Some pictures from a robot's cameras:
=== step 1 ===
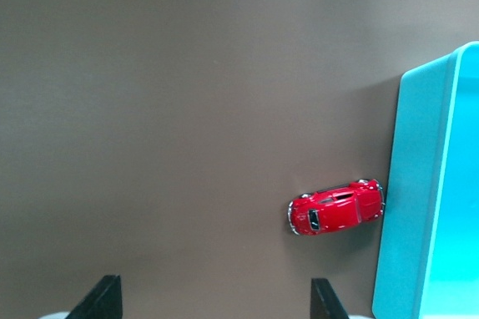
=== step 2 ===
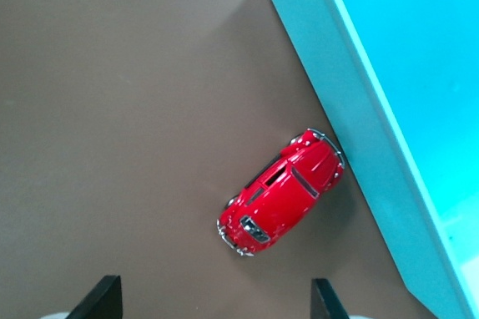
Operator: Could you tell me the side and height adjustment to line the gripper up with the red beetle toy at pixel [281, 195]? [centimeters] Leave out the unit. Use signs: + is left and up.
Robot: (-3.9, +3.4)
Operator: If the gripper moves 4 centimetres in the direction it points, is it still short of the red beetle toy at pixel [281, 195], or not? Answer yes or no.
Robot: Yes.
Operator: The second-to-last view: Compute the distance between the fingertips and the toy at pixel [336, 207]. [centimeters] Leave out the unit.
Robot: 17.2
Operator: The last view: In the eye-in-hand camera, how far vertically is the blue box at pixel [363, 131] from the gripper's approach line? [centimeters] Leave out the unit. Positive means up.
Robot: +7.7
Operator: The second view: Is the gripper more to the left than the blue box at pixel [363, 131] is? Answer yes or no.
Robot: Yes.
